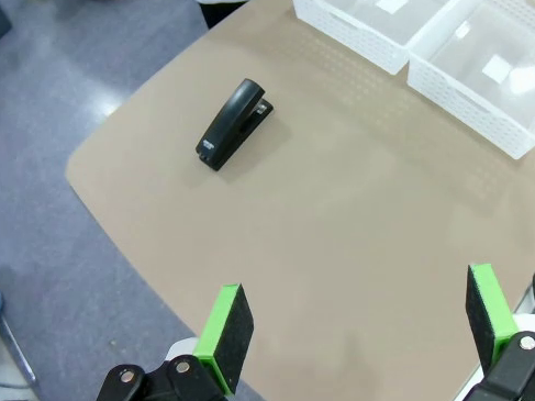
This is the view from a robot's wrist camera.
The span of the black stapler along its longest direction is 116 mm.
